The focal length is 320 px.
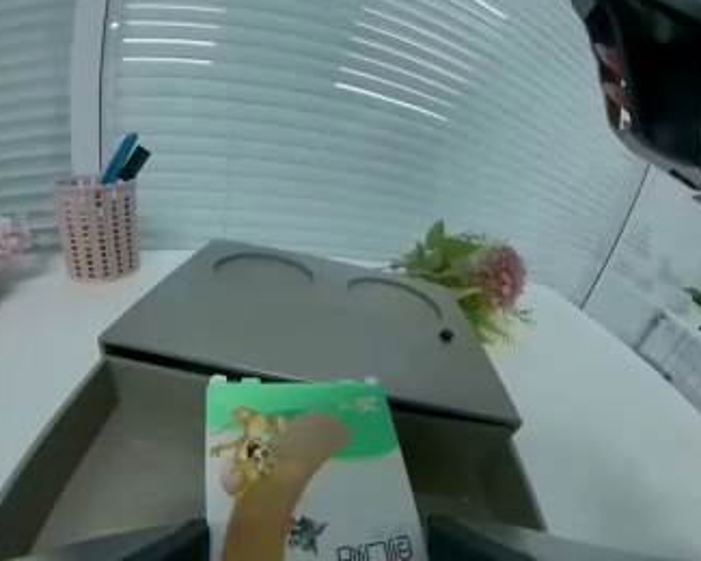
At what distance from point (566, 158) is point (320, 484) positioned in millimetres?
781

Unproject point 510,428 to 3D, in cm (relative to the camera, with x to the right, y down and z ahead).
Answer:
(9.5, 8.1, 16.5)

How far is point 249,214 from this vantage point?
445 millimetres

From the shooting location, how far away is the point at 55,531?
0.255ft

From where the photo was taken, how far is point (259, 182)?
0.435 meters

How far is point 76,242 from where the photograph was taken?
0.846 feet

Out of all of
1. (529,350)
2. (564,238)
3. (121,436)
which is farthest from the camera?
(564,238)

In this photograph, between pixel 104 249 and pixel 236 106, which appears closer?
pixel 104 249

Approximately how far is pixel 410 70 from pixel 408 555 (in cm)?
53.8

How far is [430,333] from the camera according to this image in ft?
0.762

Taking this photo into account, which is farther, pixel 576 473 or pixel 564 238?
pixel 564 238

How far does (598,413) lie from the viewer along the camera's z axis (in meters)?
0.285

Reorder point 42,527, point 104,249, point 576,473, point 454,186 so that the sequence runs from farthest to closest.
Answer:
point 454,186
point 104,249
point 576,473
point 42,527

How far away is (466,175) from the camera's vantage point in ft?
1.829

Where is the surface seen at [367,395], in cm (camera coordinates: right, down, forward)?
(0.6, 3.9, 10.6)

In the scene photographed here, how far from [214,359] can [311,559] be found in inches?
4.29

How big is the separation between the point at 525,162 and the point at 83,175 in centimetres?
68.9

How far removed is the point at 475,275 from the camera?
1.158 feet

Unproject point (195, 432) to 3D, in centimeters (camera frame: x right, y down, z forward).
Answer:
(-8.6, 8.1, 15.2)

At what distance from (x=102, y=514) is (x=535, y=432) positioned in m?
0.305

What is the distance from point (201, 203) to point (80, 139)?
0.167m

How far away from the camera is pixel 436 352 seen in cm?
20.9

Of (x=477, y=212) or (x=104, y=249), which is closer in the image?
(x=104, y=249)
